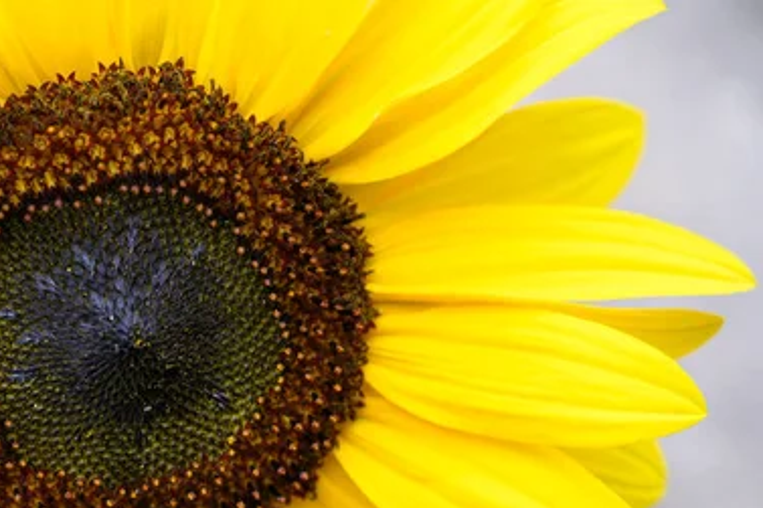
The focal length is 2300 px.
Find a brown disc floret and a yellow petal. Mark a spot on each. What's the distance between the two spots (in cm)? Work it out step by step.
Brown disc floret: at (124, 320), depth: about 38.7 cm
Yellow petal: at (543, 258), depth: about 37.2 cm
Offset across the image: about 6.9 cm
Depth offset = 38.7 - 37.2 = 1.5 cm
Total distance = sqrt(offset across the image^2 + depth offset^2) = sqrt(6.9^2 + 1.5^2) = 7.1 cm
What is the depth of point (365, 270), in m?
0.389
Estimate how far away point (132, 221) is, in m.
0.390
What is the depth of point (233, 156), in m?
0.388
